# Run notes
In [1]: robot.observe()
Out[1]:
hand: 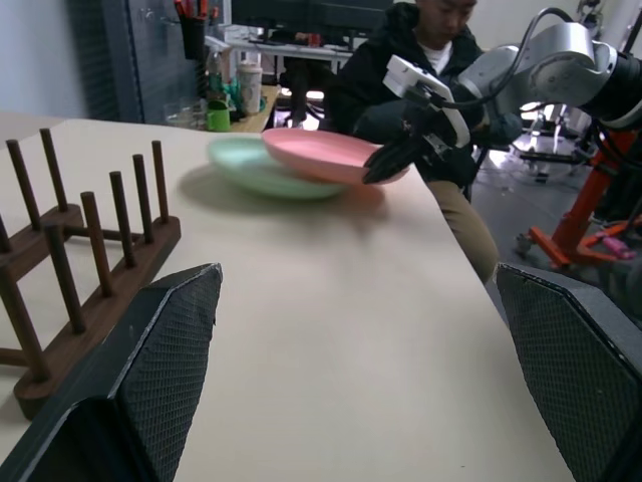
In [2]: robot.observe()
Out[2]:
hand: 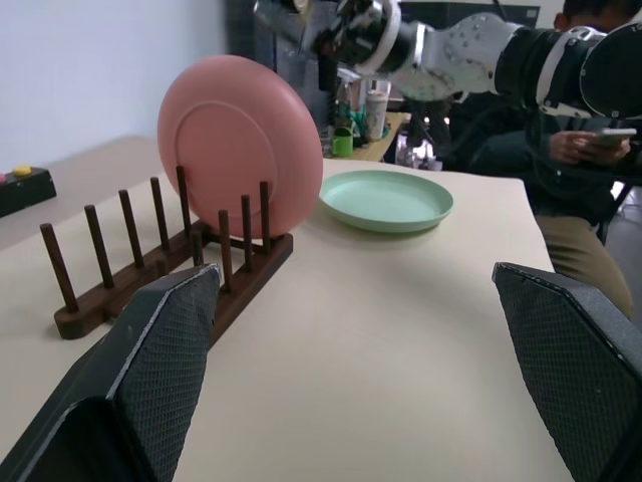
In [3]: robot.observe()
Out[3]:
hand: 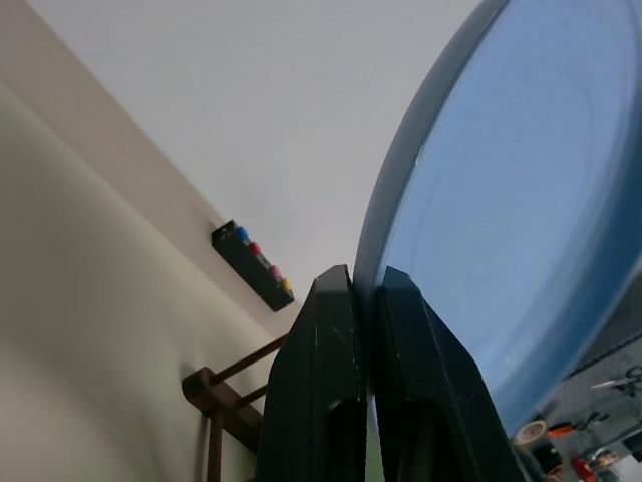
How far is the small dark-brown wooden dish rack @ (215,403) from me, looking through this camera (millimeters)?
320 mm.
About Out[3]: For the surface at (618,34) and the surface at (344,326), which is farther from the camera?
The surface at (618,34).
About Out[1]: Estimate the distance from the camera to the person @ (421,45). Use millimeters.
1054 mm.
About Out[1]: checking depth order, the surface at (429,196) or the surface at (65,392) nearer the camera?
The surface at (65,392).
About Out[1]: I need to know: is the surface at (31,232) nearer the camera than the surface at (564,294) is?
No.
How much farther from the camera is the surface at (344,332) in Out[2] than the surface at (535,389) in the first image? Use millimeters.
245 mm.
